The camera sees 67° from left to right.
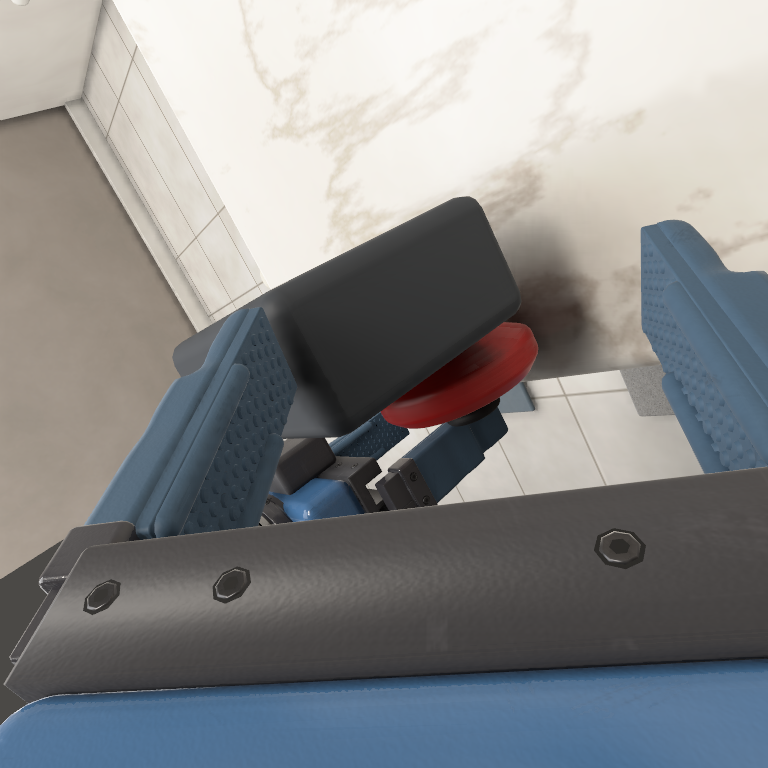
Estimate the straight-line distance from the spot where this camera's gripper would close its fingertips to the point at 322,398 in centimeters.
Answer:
4.5

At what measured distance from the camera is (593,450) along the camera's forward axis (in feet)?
4.598

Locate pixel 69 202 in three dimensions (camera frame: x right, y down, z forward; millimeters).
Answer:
(-1391, -802, 2549)

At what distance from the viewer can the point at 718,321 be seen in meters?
0.098

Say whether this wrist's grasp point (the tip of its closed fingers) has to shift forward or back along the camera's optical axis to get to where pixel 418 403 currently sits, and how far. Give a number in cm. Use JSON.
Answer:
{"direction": "forward", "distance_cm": 9.0}

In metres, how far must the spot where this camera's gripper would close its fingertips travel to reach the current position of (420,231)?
0.054

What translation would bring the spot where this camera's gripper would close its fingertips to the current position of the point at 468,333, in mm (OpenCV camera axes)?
(13, 0, 50)

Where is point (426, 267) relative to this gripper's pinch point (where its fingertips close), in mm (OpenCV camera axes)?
(-3, -21, 41)

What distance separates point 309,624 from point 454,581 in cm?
1.6

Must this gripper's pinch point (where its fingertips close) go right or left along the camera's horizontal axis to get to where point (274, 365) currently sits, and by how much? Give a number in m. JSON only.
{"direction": "left", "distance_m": 0.046}

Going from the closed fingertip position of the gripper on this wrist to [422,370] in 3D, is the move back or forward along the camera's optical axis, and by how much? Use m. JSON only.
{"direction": "forward", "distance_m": 0.038}

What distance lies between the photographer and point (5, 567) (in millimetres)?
2302

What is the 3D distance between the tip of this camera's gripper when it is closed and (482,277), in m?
0.062

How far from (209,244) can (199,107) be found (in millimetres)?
2095

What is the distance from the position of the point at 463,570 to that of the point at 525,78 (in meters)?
0.220

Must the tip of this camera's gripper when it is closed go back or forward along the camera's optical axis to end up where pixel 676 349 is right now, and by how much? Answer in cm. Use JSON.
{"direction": "back", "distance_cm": 3.1}

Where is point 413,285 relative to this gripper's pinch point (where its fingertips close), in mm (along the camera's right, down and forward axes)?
(-7, -14, 38)

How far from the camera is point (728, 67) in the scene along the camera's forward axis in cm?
17.7

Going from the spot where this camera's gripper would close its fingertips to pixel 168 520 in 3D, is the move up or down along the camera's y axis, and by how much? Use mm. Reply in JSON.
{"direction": "down", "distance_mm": 41}

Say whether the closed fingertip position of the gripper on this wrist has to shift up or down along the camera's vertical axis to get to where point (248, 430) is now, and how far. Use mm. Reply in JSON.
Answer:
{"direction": "down", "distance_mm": 29}
